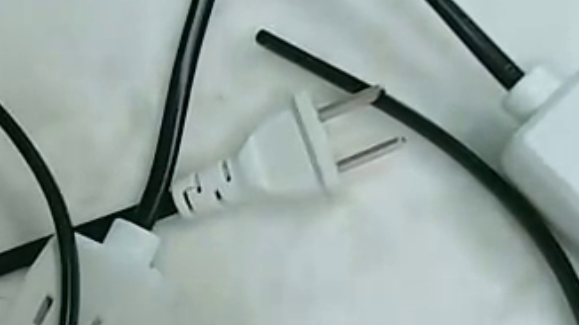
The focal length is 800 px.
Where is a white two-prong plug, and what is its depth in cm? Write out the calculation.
Location: (290, 162)
Opposite edges: (262, 124), (311, 196)
Span in the image = √((311 − 262)² + (196 − 124)²) = 87 px
Actual span ≈ 1.9 cm
Distance from the camera = focal length × actual span ÷ span in the image = 800 × 1.9 ÷ 87 = 17.5 cm
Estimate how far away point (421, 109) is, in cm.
18.3
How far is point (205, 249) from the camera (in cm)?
18.4
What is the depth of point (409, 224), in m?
0.179
